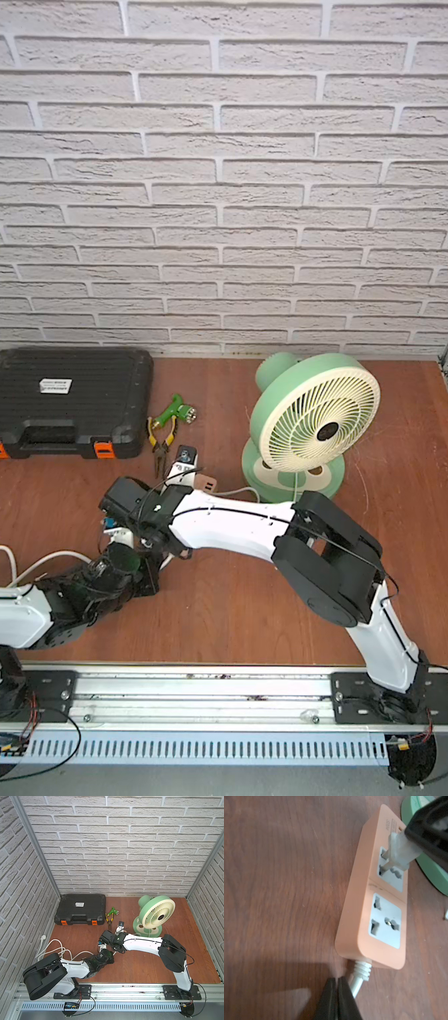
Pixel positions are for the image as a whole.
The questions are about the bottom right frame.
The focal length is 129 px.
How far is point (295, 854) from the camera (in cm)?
10.4
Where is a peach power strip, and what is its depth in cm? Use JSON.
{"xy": [363, 908], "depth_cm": 8.9}
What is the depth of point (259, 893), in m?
0.085
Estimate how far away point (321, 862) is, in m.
0.115
